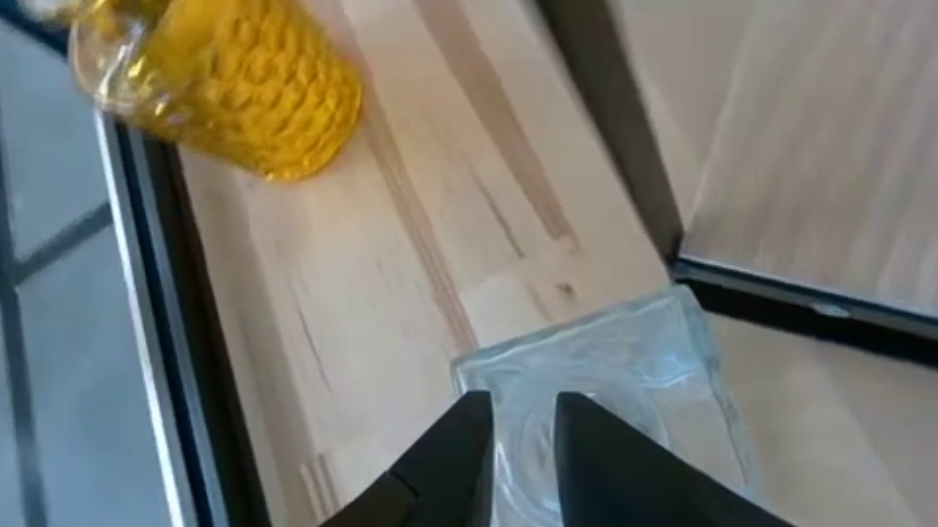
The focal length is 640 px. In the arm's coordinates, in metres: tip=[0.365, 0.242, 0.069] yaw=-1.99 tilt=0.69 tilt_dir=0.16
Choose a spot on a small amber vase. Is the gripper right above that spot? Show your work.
Small amber vase: pixel (205, 59)
Spot straight below the gripper: (626, 432)
Offset right in the picture ≈ -0.107 m
Offset up in the picture ≈ 0.111 m
Picture right, in the arm's axes = (cos(yaw), sin(yaw)) = (cos(-1.99), sin(-1.99)) = (-0.407, -0.913)
Picture up, in the arm's axes = (-sin(yaw), cos(yaw)) = (0.913, -0.407)
Move = offset right × picture right + offset up × picture up = -0.107 × (-0.407, -0.913) + 0.111 × (0.913, -0.407) = (0.145, 0.053) m
Goal = tip + move = (0.365, 0.242) + (0.145, 0.053) = (0.510, 0.295) m
Length of the move = √(0.145² + 0.053²) = 0.154 m
Lined up (within 0.02 m)? 0.154 ≥ 0.02, so no
